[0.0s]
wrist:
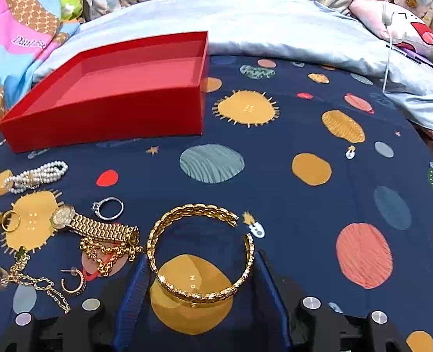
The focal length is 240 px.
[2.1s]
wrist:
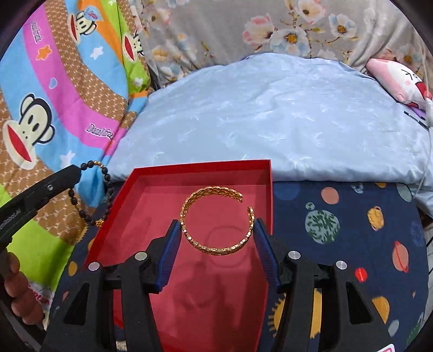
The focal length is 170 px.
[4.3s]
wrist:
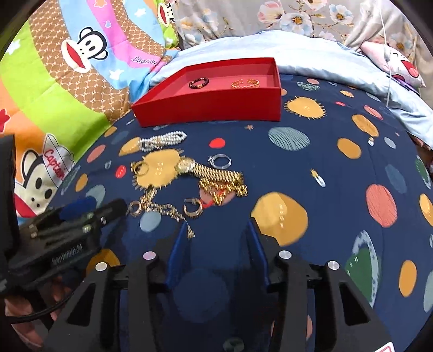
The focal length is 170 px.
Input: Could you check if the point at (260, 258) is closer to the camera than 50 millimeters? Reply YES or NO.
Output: NO
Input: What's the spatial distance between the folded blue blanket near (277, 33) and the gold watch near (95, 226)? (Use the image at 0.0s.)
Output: 474 millimeters
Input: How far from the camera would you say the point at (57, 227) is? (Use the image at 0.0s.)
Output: 144 millimeters
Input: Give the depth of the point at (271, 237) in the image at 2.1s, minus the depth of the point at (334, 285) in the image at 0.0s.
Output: -26 millimeters
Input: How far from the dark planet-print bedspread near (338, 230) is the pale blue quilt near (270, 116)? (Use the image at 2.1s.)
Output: 258 millimeters
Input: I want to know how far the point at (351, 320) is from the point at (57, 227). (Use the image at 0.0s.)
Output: 183 millimeters
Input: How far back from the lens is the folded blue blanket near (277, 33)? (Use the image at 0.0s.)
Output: 421 millimeters
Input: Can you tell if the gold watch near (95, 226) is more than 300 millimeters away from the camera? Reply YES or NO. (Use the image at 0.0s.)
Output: NO
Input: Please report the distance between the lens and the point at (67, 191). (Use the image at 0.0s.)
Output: 175 millimeters
